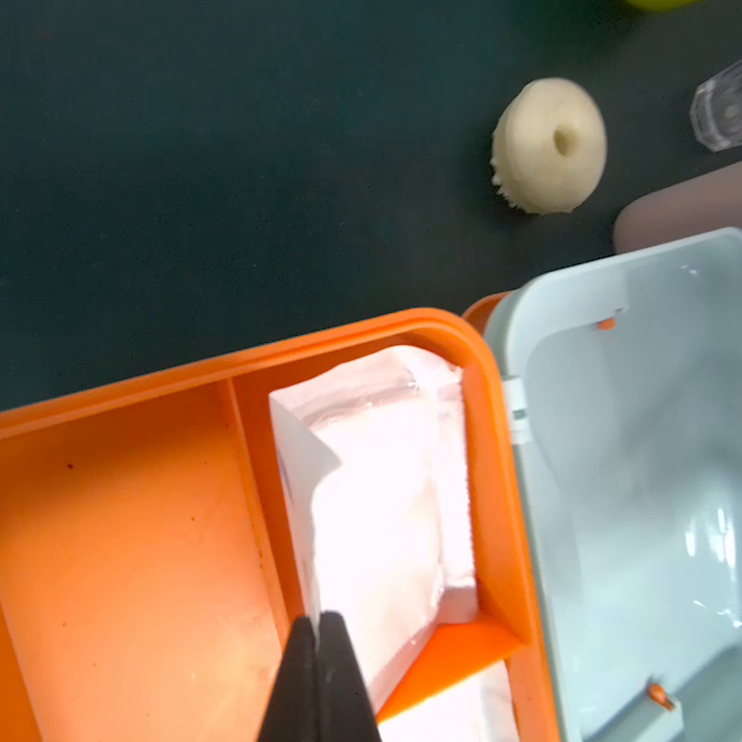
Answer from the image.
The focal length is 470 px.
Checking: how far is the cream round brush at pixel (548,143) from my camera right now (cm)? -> 26.0cm
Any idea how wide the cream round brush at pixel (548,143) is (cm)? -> 6.7cm
